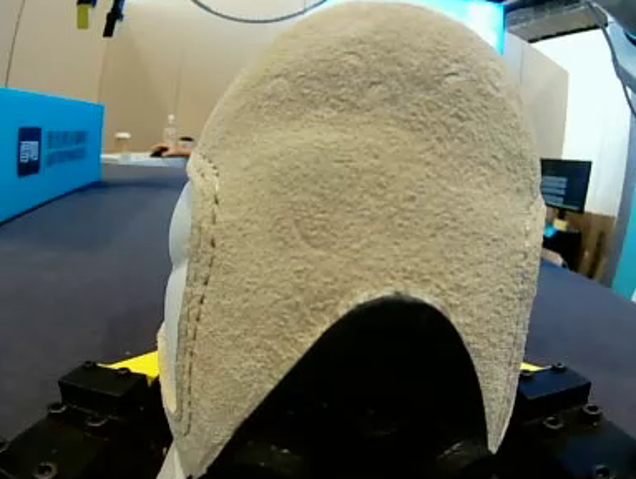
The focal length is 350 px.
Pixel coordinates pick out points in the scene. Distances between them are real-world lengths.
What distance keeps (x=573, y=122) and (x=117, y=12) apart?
3.231 meters

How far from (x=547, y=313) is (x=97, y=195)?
0.557m

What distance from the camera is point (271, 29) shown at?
198.9 cm

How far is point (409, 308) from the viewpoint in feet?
0.151

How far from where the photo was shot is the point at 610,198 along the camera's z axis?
1949 mm

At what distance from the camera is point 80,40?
5.762ft

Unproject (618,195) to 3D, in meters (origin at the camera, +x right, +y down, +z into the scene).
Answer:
(2.209, -0.279, 1.867)

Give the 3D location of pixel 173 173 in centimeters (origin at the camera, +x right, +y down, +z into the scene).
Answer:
(-32.9, -14.5, 74.1)

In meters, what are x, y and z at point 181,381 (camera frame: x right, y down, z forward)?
(-0.022, 0.023, 0.050)

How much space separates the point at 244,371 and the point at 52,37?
2.702m

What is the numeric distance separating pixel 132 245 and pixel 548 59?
123.84 inches

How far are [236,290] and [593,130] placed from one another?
3.167 meters

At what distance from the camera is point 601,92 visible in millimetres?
1998

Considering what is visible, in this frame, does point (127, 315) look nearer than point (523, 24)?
Yes

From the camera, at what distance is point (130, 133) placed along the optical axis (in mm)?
2118

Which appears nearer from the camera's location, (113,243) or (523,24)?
(113,243)

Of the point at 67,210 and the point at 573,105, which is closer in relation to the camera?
the point at 67,210

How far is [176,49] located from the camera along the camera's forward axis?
6.548ft

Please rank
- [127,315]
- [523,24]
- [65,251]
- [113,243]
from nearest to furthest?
1. [127,315]
2. [65,251]
3. [113,243]
4. [523,24]

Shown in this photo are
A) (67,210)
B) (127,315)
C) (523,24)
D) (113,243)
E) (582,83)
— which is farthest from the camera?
(523,24)

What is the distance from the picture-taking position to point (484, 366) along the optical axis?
4.8cm

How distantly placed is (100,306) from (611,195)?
9.634 ft

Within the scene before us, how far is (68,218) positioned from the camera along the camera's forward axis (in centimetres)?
31.3
